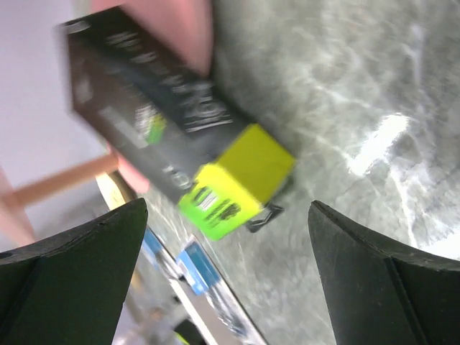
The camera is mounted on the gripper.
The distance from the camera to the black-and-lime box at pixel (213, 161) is 181 mm.
